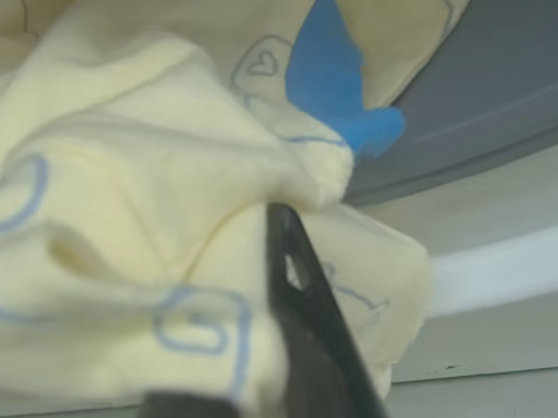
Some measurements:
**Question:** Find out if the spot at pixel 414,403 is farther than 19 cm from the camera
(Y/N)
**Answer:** Y

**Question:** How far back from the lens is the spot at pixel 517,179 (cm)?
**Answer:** roughly 17.9 cm

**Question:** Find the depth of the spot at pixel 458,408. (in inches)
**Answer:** roughly 17.9 in

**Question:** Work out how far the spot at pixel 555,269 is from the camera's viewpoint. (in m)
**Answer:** roughly 0.215 m

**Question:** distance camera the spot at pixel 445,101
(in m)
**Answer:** roughly 0.154 m

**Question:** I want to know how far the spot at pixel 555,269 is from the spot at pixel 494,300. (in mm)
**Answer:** roughly 25 mm

